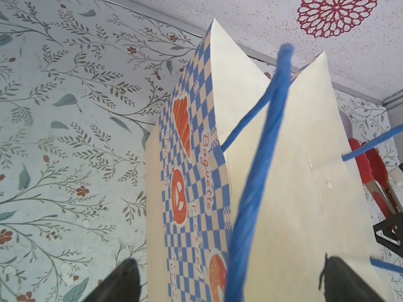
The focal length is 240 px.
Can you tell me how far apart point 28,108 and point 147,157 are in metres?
0.174

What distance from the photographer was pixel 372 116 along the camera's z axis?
68.2 cm

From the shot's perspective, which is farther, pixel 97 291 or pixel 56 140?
pixel 56 140

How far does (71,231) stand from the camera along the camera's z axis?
350mm

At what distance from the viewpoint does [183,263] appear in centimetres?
22.5

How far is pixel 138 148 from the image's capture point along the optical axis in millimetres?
408

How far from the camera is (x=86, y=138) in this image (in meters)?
0.387

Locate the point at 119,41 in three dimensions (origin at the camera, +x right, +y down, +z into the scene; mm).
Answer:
(-148, -191, 452)

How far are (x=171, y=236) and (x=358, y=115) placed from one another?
0.674 meters

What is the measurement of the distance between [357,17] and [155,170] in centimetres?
55.3

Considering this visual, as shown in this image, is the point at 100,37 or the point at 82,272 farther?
the point at 100,37

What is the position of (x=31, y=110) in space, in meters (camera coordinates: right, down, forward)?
(-0.239, -0.056, 0.374)

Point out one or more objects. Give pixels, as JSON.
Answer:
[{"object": "blue cord handle", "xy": [258, 184]}]

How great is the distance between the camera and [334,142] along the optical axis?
19.4cm

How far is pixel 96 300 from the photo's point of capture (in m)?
0.078

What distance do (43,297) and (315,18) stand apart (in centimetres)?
66.8

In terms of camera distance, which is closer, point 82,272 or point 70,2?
point 82,272

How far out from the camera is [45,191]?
13.89 inches
